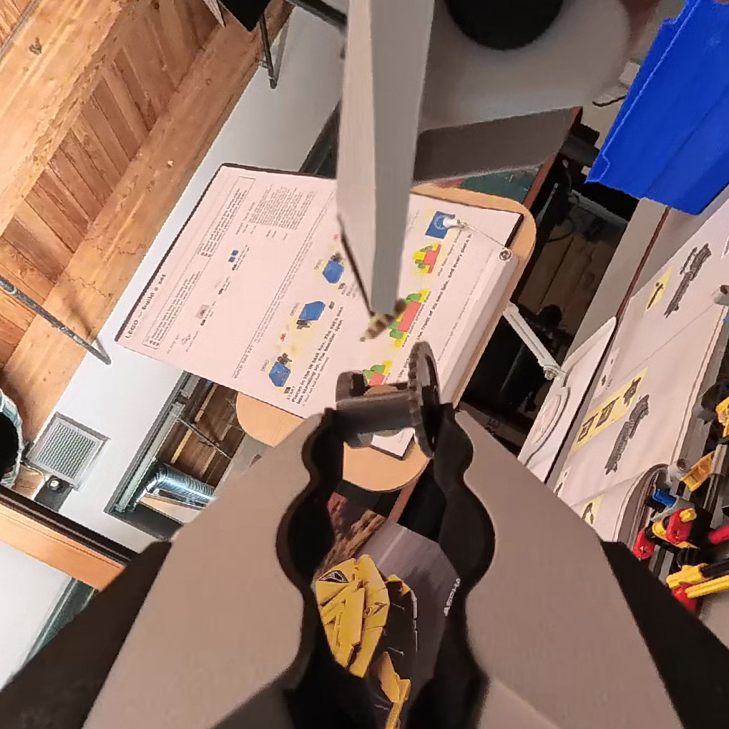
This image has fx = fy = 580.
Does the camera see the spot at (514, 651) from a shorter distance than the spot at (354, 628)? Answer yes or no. Yes
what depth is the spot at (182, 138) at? The distance from the camera to the spot at (182, 138) comes out to 463.3 centimeters.
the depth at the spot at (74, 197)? The spot at (74, 197) is at a depth of 414.2 centimeters.
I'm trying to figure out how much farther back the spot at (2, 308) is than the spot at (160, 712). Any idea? Relative to the camera, the spot at (2, 308) is deeper than the spot at (160, 712) by 381.0 centimeters.
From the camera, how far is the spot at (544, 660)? The depth of the spot at (544, 660) is 6.7 centimeters.
